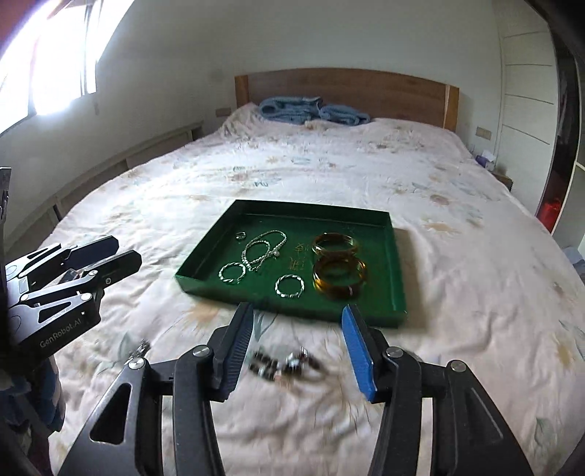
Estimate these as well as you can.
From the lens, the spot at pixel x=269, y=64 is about 55 in away.
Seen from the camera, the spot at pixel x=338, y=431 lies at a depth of 6 in.
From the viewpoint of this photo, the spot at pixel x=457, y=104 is 46 in away.
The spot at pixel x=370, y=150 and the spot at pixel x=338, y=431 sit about 40 in from each other.
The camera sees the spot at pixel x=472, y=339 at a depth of 8 in.
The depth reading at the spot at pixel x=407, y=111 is 53 in.
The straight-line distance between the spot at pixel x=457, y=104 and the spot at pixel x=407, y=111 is 18 in.
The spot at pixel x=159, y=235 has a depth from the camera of 16 in.
